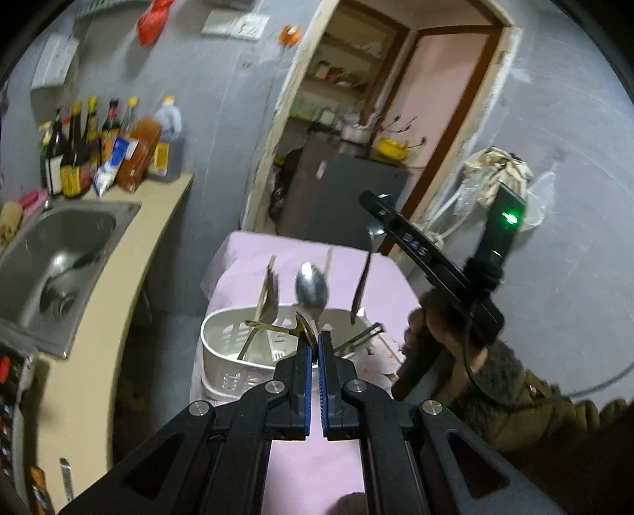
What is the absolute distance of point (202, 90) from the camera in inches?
19.35

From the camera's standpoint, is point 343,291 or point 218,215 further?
point 218,215

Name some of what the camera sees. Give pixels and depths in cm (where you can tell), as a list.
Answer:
- pink-covered table (246,273): 44.0 cm
- gold spoon (305,329)
- steel spoon (365,273)
- white utensil caddy (222,337): 25.5 cm
- steel sink (52,262)
- open doorway (357,119)

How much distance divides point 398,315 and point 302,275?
1.139 ft

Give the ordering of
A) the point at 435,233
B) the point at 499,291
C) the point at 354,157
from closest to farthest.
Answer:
the point at 499,291 → the point at 435,233 → the point at 354,157

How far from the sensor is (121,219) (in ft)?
1.36

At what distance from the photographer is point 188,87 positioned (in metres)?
0.47

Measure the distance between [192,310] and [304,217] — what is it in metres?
0.81

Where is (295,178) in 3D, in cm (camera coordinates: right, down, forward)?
(-12.5, -66.5, 156.5)

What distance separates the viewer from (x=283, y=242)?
55.5 centimetres

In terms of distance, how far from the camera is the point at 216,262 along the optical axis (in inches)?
22.63

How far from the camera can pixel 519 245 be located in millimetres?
651

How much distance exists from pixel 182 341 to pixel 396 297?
977mm

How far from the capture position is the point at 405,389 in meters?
0.20

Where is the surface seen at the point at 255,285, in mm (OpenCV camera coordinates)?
(-103, 17, 427)

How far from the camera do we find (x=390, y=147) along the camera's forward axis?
1239mm

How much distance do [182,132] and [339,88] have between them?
164.5 centimetres

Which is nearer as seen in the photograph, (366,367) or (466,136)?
(366,367)
